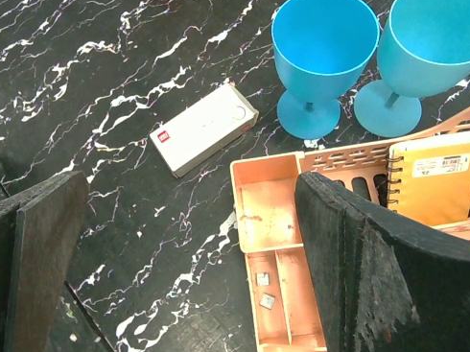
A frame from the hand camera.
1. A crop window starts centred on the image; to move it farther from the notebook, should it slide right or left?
left
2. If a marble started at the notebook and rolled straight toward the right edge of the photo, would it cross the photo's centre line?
no
